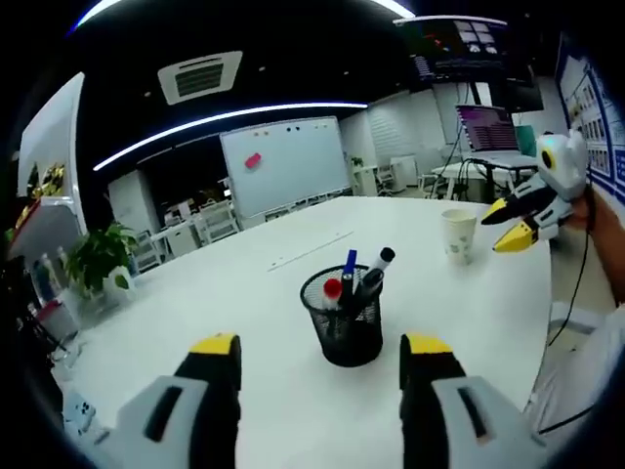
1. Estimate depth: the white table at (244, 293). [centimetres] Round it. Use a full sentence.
The picture puts the white table at (244, 293) at a depth of 44 cm.
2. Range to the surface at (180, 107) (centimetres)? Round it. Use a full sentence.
The camera sees the surface at (180, 107) at a depth of 227 cm.
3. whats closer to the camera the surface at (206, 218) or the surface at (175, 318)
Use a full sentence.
Between the surface at (175, 318) and the surface at (206, 218), the nearer to the camera turns out to be the surface at (175, 318).
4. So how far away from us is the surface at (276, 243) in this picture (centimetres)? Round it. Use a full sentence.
The picture puts the surface at (276, 243) at a depth of 72 cm.
